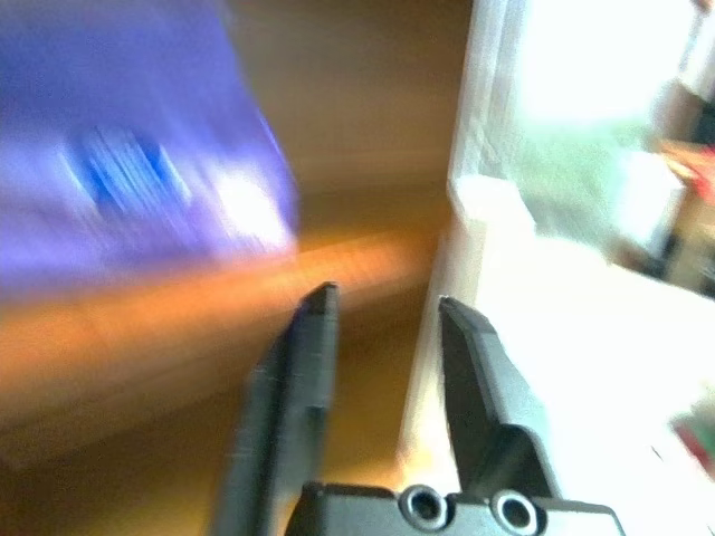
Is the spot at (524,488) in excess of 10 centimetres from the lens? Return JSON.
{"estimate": false}
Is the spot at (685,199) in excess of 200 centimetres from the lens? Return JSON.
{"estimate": false}
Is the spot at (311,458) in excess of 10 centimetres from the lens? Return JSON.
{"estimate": false}
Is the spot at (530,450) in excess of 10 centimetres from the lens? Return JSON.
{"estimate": false}
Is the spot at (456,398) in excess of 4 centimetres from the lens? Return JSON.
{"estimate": true}
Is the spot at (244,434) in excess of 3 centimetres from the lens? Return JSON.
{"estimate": true}
